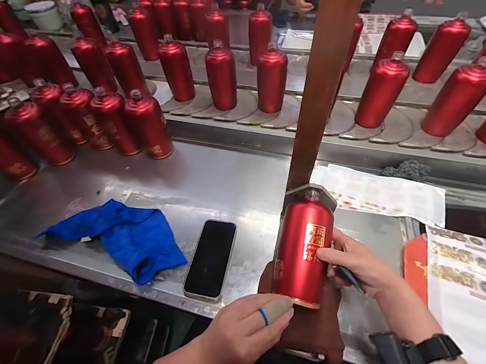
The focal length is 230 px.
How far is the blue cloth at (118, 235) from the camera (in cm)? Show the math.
Endpoints: (38, 235), (186, 263)
Real span ≈ 32.2 cm
Span in pixels = √((186 - 38)² + (263 - 235)²) = 151 px
Depth = focal length × real span / span in pixels = 230 × 32.2 / 151 = 49.0 cm
